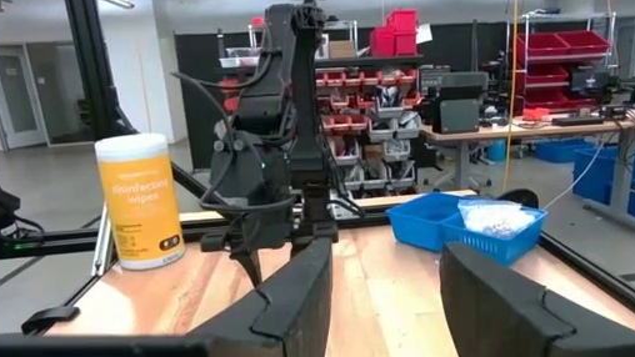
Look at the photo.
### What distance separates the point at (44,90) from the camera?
about 5552 mm

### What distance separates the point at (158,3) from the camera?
about 5297 mm

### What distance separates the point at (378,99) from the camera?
about 2350 mm

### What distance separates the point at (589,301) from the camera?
about 474 mm

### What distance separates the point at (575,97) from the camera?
about 3328 mm

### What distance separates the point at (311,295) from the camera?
about 75 mm

